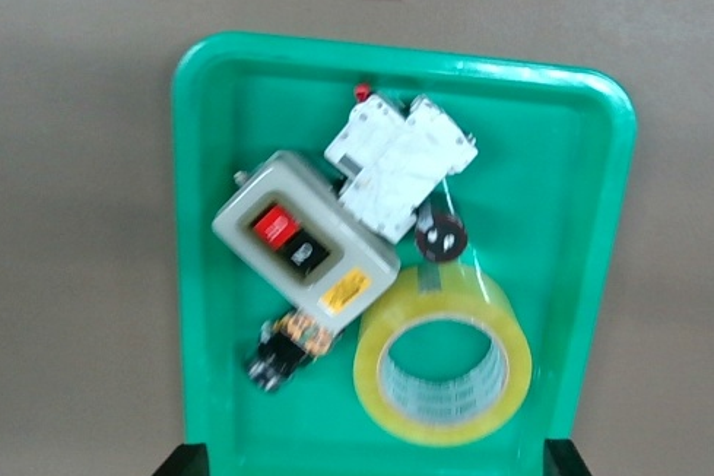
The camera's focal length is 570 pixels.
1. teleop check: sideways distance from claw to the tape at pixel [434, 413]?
Should be 0.023 m to the right.
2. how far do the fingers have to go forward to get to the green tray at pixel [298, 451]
Roughly 0.252 m ahead of the tips.
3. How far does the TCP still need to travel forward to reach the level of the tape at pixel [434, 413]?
Around 0.205 m to go.
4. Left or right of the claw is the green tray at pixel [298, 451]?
From what I can see, left.
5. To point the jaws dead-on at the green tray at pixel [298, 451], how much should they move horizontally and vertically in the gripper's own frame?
Move the gripper 0.078 m to the left and 0.121 m down.
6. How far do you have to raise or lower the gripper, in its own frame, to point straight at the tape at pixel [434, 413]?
The up/down move of the end effector in its own frame that lines it up with the tape at pixel [434, 413] is 0.072 m down.
